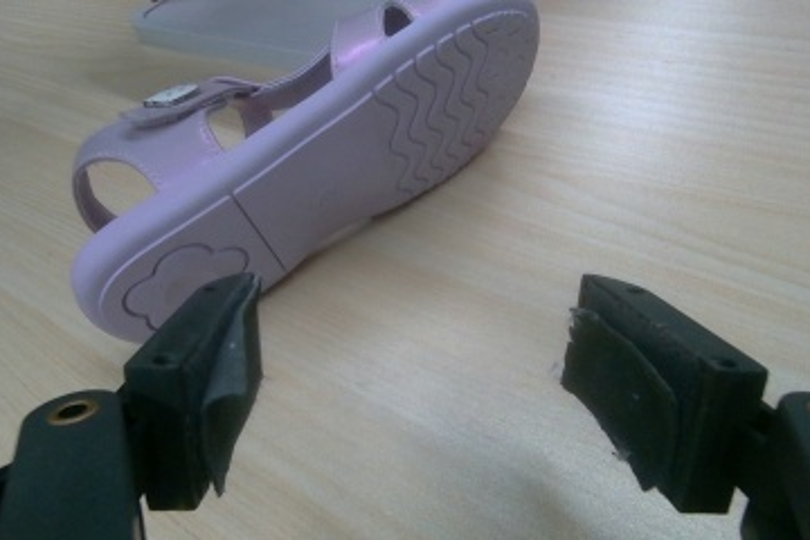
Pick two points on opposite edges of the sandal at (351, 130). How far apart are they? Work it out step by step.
Actual span ≈ 16.2 cm
Endpoints: (83, 245), (534, 52)
Span in the image = √((534 − 83)² + (245 − 52)²) = 491 px
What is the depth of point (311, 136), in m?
0.14
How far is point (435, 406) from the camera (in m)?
0.14
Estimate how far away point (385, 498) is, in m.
0.13
